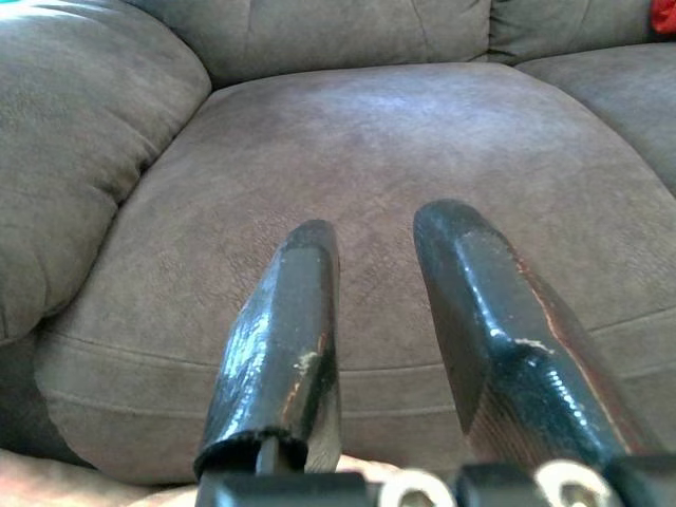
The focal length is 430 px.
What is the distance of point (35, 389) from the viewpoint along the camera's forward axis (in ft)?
0.995

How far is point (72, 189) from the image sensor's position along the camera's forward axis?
297 millimetres

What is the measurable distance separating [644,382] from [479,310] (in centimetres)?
32.1

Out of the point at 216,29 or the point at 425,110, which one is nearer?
the point at 425,110

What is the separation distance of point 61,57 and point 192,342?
299 millimetres

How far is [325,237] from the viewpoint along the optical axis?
0.272 feet

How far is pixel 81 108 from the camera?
1.146ft

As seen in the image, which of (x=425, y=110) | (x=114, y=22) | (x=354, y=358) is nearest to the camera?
(x=354, y=358)

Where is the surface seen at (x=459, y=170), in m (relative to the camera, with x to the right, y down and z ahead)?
(0.099, -0.061, 0.342)

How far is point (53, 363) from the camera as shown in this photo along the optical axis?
11.04 inches

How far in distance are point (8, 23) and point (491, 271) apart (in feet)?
1.681

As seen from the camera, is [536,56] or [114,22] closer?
[114,22]

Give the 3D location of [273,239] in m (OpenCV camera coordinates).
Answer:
(-0.047, -0.005, 0.308)

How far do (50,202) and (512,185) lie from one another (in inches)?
13.10

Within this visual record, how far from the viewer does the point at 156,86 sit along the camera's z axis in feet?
1.561

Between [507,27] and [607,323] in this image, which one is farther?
[507,27]

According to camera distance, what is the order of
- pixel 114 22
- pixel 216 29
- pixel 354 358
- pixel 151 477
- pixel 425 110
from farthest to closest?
1. pixel 216 29
2. pixel 114 22
3. pixel 425 110
4. pixel 151 477
5. pixel 354 358

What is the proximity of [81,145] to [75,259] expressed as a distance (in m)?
0.098

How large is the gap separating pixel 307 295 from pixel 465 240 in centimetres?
2.9

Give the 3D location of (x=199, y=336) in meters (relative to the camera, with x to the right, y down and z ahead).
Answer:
(-0.093, 0.061, 0.281)

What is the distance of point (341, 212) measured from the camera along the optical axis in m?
0.318

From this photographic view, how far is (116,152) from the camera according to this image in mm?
357

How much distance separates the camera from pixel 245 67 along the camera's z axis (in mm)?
625
